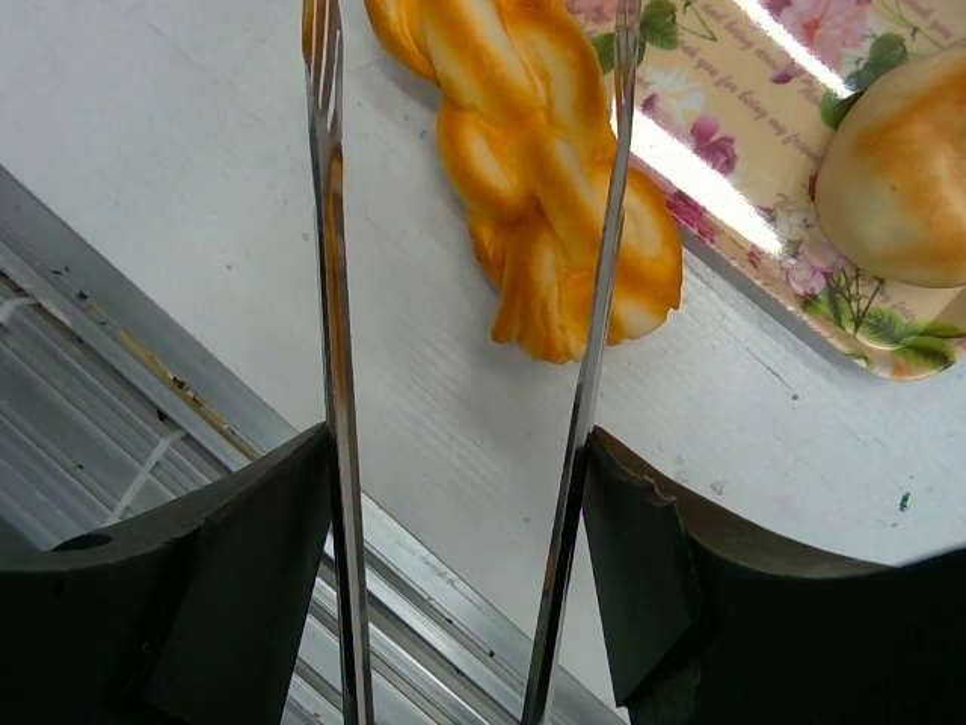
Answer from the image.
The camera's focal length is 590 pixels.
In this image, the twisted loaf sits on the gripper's right.
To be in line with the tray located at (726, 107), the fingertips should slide 98 millimeters right.
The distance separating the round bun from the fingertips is 160 millimeters.
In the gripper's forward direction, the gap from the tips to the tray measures 137 millimeters.
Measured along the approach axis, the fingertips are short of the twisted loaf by 100 millimeters.
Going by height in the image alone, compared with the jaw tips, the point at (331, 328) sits higher.
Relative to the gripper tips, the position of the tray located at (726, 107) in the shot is higher.
